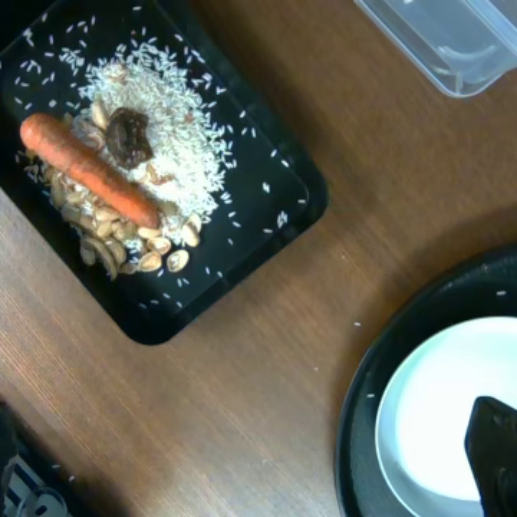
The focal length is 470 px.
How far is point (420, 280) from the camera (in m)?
0.38
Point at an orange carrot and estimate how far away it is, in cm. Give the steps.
Location: (48, 138)
Opposite edges: (24, 120), (158, 219)
Span in the image = √((158 - 24)² + (219 - 120)²) = 167 px
Physical span ≈ 11.9 cm
Depth = focal length × physical span / span in the image = 470 × 11.9 / 167 = 33.5 cm
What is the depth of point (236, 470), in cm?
40.0
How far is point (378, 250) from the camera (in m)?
0.38
